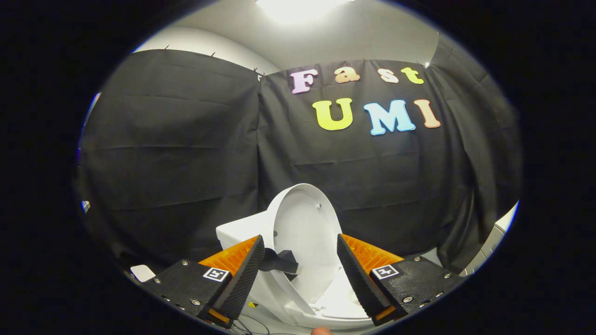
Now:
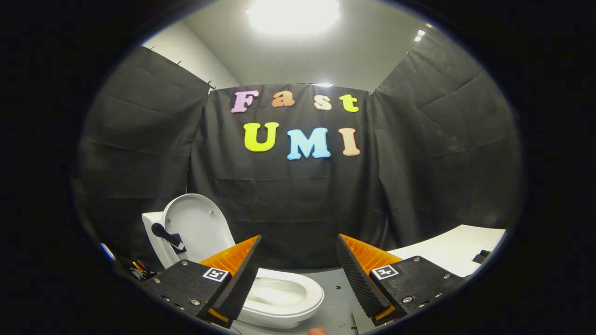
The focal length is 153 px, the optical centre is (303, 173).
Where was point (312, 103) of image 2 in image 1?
[378, 76]
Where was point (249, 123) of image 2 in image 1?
[318, 101]
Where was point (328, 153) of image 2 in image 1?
[412, 126]
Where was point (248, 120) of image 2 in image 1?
[316, 98]
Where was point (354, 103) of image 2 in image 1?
[416, 75]
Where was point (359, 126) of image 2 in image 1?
[431, 97]
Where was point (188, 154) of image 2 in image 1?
[255, 143]
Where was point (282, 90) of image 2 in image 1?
[341, 66]
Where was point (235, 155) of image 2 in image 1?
[311, 137]
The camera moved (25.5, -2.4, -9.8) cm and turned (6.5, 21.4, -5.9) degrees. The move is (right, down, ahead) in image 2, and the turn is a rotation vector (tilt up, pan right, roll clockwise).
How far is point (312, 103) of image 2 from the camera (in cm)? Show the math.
In image 1: (378, 76)
Lens distortion: too large to triangulate
Estimated depth: about 140.9 cm
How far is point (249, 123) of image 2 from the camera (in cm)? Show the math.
In image 1: (318, 101)
Lens distortion: too large to triangulate
Estimated depth: about 129.1 cm
